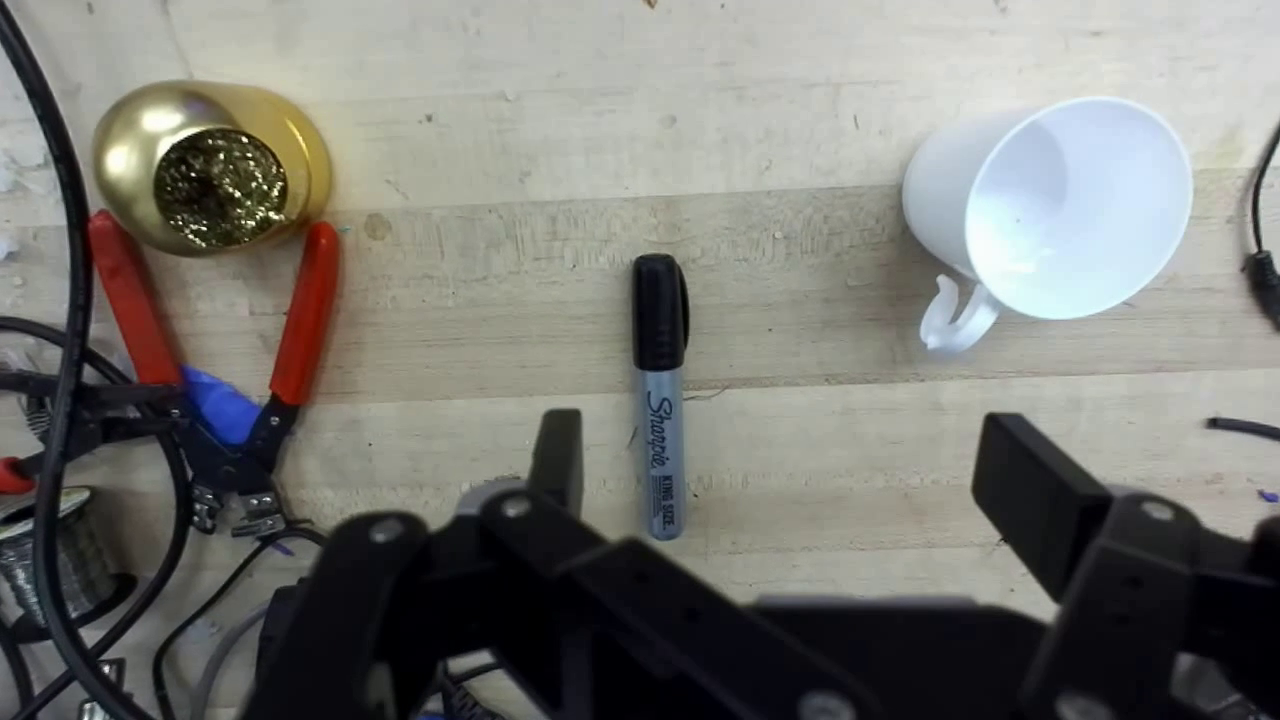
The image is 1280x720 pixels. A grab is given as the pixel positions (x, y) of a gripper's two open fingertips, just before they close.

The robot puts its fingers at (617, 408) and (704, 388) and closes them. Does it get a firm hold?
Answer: Yes

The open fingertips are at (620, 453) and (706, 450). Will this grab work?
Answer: Yes

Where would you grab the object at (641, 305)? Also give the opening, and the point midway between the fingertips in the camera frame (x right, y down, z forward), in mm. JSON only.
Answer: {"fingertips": [[617, 398], [703, 394]], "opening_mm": 41, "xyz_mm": [7, 16, 348]}

